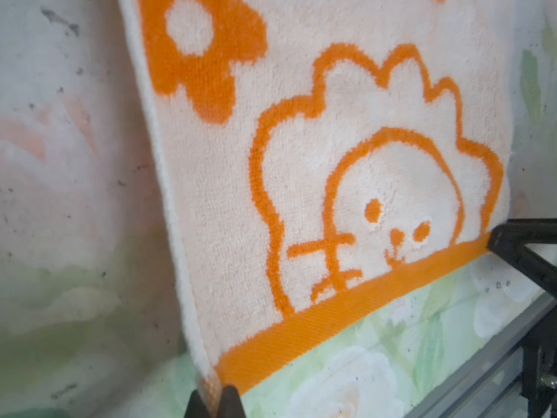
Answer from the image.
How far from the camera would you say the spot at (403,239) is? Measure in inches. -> about 7.1 inches
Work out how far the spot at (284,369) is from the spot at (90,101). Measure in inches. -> about 4.7 inches
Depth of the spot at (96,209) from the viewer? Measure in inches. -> about 3.4 inches
